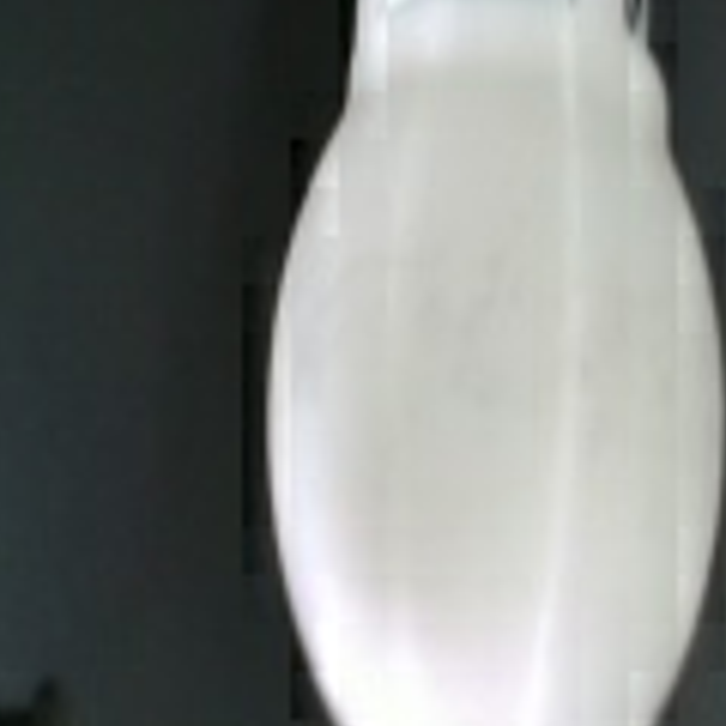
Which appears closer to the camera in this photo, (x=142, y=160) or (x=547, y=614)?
(x=547, y=614)

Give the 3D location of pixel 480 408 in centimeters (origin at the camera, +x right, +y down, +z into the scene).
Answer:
(1.3, 0.3, 10.7)

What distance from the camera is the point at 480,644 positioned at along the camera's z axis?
0.110 metres

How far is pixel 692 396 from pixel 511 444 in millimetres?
22

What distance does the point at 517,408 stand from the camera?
0.106 meters

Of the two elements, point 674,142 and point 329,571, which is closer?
point 329,571

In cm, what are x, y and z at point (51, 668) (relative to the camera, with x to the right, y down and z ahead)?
(-5.0, 2.7, 16.1)

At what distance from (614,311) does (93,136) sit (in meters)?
0.093

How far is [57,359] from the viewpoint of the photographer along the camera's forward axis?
16.1cm

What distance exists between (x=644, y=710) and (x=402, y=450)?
1.32 inches

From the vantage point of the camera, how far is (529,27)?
0.375 ft

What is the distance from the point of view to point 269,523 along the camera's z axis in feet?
0.525

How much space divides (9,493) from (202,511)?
0.031m

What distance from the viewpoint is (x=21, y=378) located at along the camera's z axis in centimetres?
16.2

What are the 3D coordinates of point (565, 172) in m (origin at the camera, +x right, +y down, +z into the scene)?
(0.023, -0.012, 0.107)

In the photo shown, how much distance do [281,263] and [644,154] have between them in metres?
0.068

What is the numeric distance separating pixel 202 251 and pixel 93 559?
1.30 inches

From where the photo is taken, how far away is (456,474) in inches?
4.25

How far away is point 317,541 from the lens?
11.3cm

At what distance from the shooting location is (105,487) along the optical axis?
161mm
